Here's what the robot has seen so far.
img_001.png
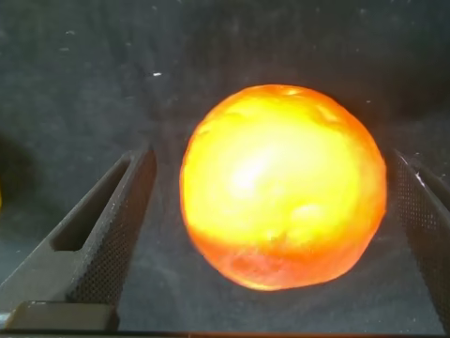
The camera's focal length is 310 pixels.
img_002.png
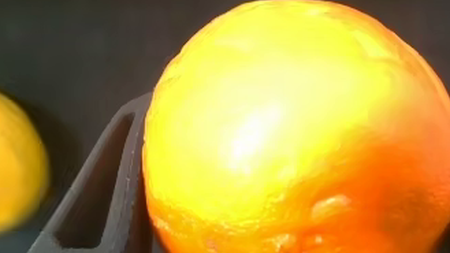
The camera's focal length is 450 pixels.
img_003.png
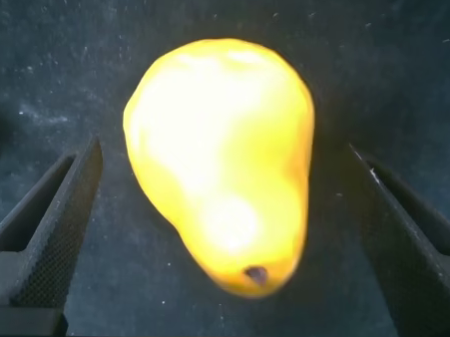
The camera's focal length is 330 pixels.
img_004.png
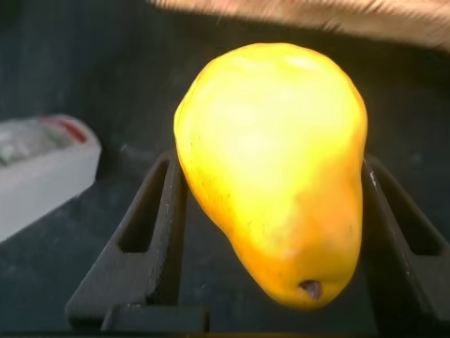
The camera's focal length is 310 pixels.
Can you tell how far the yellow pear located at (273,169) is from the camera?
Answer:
Approximately 8.6 centimetres.
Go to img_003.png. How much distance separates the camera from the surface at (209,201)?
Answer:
Approximately 8.1 centimetres.
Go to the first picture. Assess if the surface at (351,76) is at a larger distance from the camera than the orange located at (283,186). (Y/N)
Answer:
Y.
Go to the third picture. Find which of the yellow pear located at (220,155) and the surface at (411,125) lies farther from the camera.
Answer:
The surface at (411,125).
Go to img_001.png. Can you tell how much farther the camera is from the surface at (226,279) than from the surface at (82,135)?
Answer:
Approximately 3.5 centimetres.
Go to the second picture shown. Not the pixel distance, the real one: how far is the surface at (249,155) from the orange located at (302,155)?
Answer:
Approximately 0.9 centimetres.
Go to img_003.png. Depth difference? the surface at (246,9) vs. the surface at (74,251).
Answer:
Approximately 3.2 centimetres.
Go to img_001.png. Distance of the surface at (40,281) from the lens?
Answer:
Approximately 7.3 centimetres.
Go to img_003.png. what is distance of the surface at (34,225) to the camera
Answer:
Approximately 8.2 centimetres.
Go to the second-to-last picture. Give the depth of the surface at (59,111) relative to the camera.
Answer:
Approximately 13.7 centimetres.
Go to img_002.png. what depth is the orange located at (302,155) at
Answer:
Approximately 7.6 centimetres.
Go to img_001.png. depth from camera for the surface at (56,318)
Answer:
Approximately 6.5 centimetres.
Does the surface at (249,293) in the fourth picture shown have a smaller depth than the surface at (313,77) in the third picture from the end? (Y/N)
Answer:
N.
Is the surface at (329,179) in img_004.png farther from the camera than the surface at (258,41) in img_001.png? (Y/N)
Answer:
N.
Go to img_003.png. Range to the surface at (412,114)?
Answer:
Approximately 15.1 centimetres.
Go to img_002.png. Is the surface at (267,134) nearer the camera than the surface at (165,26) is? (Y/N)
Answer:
Y.
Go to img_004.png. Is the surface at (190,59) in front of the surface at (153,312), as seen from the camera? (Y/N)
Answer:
N.
